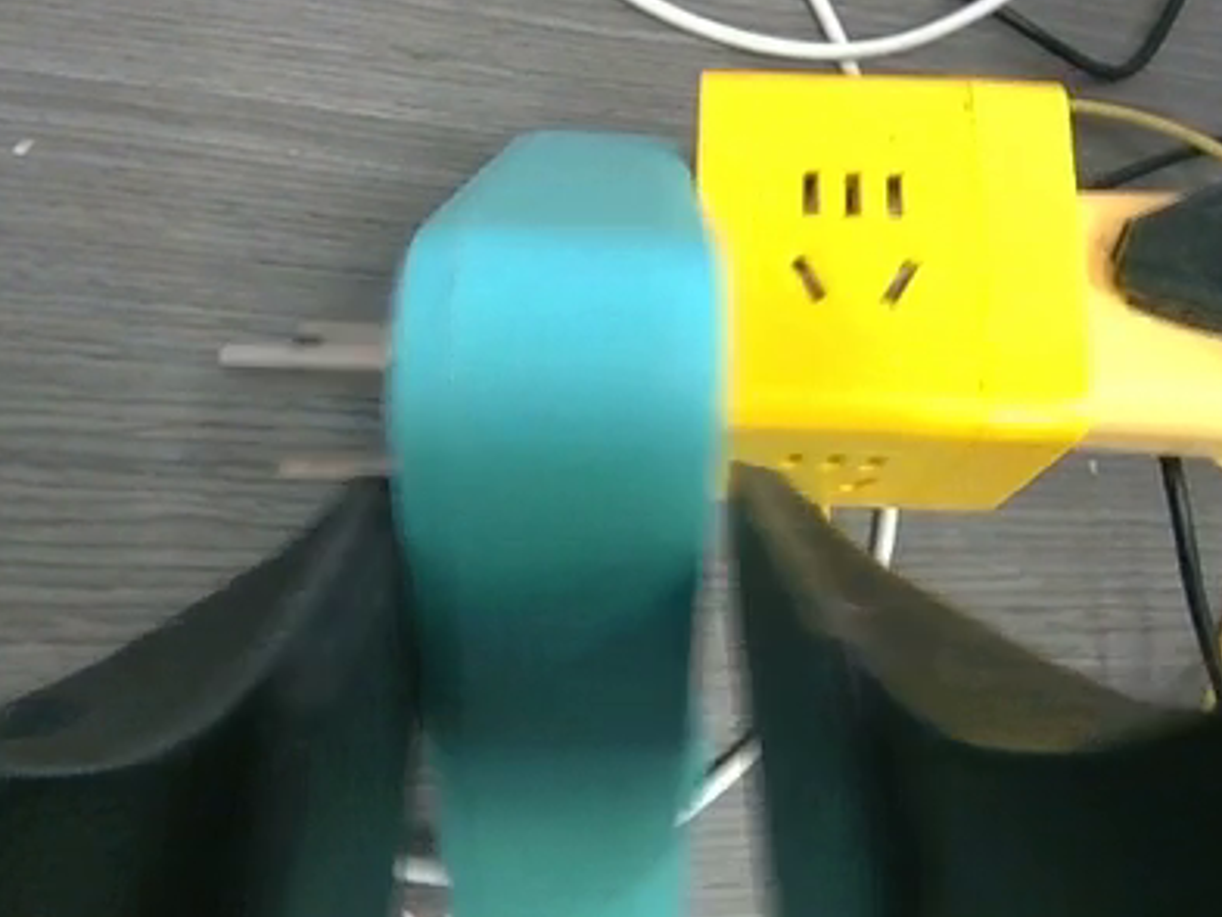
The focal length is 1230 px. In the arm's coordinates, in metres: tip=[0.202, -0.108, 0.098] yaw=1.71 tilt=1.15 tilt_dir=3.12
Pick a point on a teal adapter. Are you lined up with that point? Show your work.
Teal adapter: pixel (558, 529)
Where the gripper would land if lowered vertically: (578, 498)
Gap right in the picture ~ -0.012 m
Gap up in the picture ~ -0.007 m
Picture right, in the arm's axes = (cos(yaw), sin(yaw)) = (cos(1.71), sin(1.71)) = (-0.139, 0.990)
Picture up, in the arm's axes = (-sin(yaw), cos(yaw)) = (-0.990, -0.139)
Move = gap right * picture right + gap up * picture up = -0.012 * (-0.139, 0.990) + (-0.007) * (-0.990, -0.139) = (0.009, -0.011) m
Goal = tip + move = (0.202, -0.108) + (0.009, -0.011) = (0.211, -0.119) m
Distance to move = sqrt(0.009**2 + (-0.011)**2) = 0.014 m
Lined up (within 0.02 m)? 0.014 < 0.02, so yes
